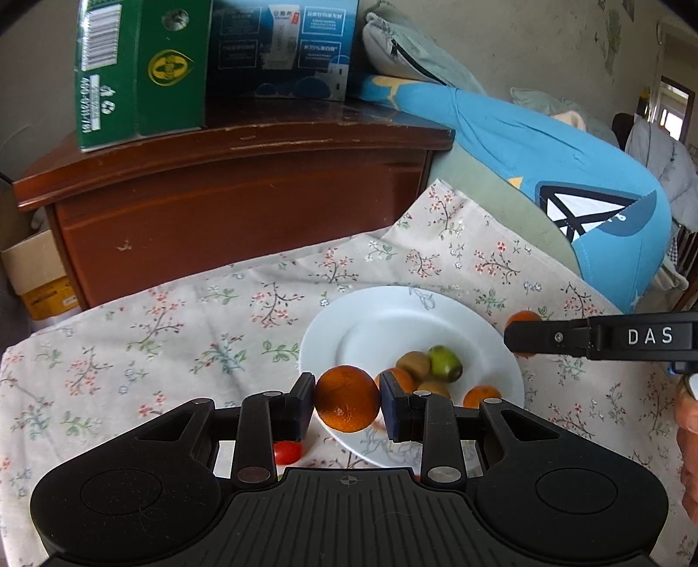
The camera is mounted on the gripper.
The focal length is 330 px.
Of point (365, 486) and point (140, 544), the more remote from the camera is point (365, 486).
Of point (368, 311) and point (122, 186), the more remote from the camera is point (368, 311).
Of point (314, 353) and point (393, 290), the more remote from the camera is point (393, 290).
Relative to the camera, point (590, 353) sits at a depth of 11.1 cm.
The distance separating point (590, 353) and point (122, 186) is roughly 34.4 cm.
